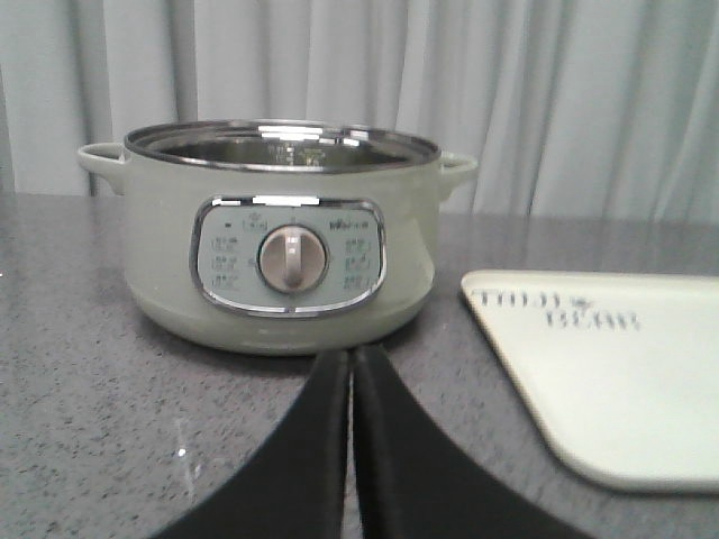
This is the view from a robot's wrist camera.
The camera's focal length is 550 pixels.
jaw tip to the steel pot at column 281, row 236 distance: 8.3 inches
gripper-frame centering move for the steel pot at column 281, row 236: 1.4 inches to the left, 1.7 inches down
